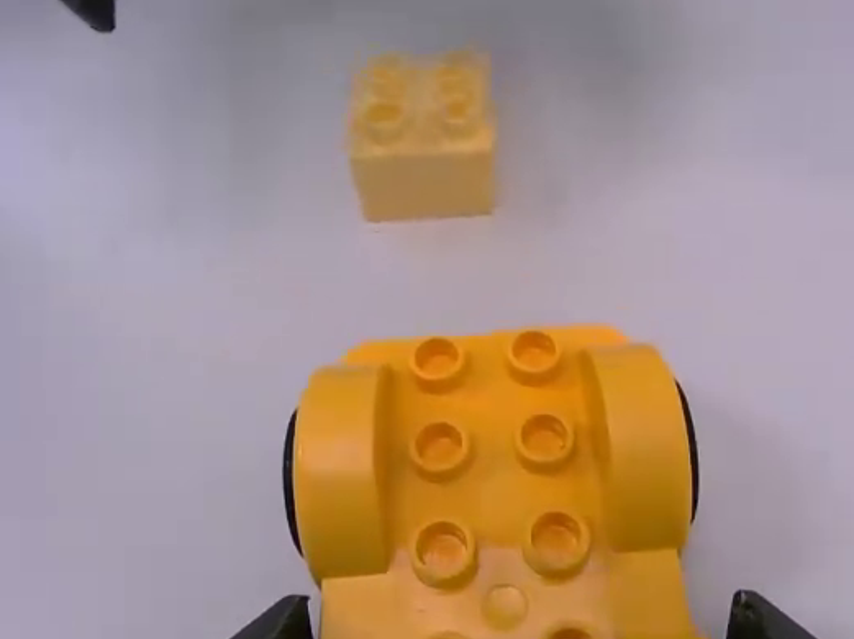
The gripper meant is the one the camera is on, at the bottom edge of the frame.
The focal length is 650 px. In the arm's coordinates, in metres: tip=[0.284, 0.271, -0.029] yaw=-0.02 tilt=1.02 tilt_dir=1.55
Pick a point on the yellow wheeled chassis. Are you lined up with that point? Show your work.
Yellow wheeled chassis: at (495, 536)
Spot straight below the gripper: (524, 631)
Offset right in the image ≈ -0.004 m
Offset up in the image ≈ 0.009 m
Image right, in the arm's axes = (cos(yaw), sin(yaw)) = (cos(-0.02), sin(-0.02)) = (1.000, -0.020)
Image up, in the arm's axes = (-sin(yaw), cos(yaw)) = (0.020, 1.000)
Move = offset right * image right + offset up * image up = -0.004 * (1.000, -0.020) + 0.009 * (0.020, 1.000) = (-0.004, 0.009) m
Target = tip + move = (0.284, 0.271) + (-0.004, 0.009) = (0.280, 0.280) m
Distance to move = sqrt((-0.004)^2 + 0.009^2) = 0.010 m
Lined up (within 0.02 m)? 0.010 < 0.02, so yes
